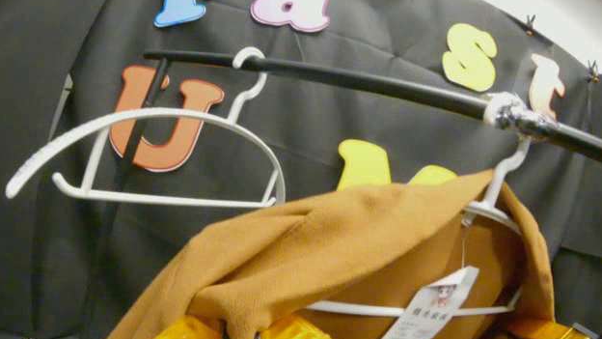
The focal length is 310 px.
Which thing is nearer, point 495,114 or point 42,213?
point 495,114

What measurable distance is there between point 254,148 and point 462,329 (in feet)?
1.891

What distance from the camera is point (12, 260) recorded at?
1.765 ft

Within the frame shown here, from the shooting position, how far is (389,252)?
126mm

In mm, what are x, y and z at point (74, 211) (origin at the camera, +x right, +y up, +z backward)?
(-601, -137, -665)

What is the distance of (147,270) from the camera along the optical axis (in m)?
0.680

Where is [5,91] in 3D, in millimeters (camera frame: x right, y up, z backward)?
(-670, 205, -445)

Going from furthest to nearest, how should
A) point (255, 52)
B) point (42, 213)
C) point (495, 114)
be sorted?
point (42, 213), point (255, 52), point (495, 114)

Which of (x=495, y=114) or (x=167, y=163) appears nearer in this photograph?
(x=495, y=114)

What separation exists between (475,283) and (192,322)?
0.189 m

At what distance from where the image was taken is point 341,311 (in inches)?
6.27

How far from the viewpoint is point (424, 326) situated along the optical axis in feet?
0.576

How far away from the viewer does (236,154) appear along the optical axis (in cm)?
67.6

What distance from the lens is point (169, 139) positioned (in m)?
0.667

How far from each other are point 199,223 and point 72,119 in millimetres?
478

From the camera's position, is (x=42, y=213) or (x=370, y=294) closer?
(x=370, y=294)

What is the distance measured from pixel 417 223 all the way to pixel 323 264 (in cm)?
5.0

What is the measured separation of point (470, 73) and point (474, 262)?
72.6cm

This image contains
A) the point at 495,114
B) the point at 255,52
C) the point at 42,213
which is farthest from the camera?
the point at 42,213

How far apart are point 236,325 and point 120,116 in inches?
6.05

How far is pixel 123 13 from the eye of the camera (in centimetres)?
65.6

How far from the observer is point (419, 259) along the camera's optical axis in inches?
6.58

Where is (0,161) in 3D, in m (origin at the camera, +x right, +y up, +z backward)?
(-0.712, 0.013, -0.480)
